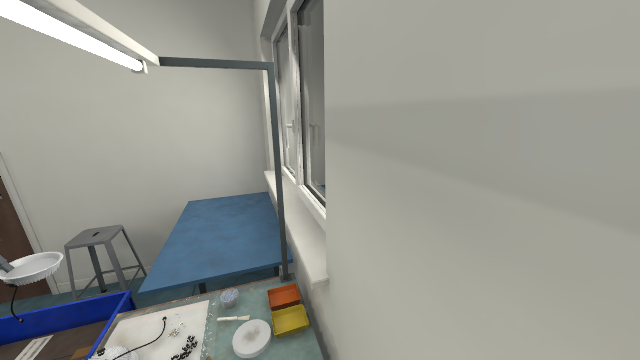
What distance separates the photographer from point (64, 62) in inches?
66.31

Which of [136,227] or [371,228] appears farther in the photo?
[136,227]

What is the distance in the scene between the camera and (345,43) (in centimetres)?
45.9

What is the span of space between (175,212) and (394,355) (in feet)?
7.753

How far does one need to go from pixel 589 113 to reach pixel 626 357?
159 millimetres

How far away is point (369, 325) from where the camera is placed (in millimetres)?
495

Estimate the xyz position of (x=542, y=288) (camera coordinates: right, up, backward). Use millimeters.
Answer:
(181, -88, -186)

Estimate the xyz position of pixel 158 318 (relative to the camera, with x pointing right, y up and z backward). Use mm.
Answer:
(-643, -552, -910)

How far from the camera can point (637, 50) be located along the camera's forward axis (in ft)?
0.426

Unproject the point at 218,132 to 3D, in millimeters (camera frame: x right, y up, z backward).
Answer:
(-952, 446, -2142)

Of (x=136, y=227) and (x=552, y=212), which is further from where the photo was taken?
(x=136, y=227)

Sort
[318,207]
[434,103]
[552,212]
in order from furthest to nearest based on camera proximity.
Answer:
[318,207], [434,103], [552,212]

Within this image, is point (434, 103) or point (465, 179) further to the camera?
point (434, 103)

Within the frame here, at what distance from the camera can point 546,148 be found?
0.173 metres

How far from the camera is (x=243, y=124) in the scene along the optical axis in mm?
2194

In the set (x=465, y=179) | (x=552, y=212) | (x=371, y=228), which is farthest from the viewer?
(x=371, y=228)

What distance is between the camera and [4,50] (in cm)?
157.3

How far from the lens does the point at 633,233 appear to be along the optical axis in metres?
0.138

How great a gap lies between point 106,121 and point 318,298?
86.13 inches

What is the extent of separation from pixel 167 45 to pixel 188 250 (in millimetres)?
1649

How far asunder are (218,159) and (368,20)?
2.117 meters

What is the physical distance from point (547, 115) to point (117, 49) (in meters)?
0.775

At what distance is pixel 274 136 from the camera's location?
90.8 centimetres
